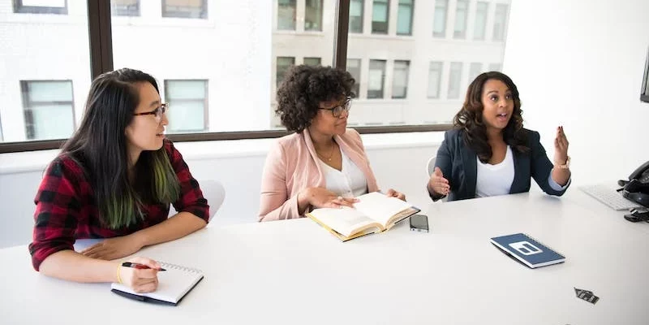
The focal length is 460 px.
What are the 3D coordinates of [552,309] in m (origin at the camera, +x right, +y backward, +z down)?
(0.60, -1.20, 0.38)

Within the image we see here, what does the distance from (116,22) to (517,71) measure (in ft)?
10.2

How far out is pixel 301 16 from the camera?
3.40 meters

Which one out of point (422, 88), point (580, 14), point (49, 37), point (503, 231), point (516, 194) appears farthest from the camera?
point (422, 88)

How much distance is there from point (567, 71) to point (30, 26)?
11.7 ft

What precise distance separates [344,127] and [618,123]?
7.03 feet

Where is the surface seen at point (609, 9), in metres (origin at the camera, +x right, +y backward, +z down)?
(1.93, -3.10, -1.04)

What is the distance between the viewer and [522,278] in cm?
136

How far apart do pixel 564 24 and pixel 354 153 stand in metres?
2.32

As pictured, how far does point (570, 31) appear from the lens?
11.1ft

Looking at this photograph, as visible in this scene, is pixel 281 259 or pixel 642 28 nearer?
pixel 281 259

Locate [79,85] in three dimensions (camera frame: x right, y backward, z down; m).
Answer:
(-1.49, -2.78, -0.47)

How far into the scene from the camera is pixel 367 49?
371 cm

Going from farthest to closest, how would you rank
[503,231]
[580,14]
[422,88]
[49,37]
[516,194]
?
1. [422,88]
2. [580,14]
3. [49,37]
4. [516,194]
5. [503,231]

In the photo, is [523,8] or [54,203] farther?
[523,8]

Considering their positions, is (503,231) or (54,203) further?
(503,231)

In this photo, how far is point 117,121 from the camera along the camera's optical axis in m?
1.38

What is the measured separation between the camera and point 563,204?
6.75 feet

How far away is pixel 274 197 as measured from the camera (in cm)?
193

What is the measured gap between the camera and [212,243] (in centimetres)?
148

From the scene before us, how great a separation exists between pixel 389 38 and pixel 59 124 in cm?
253

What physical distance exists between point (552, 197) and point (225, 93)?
221cm

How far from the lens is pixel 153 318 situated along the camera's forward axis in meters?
1.08
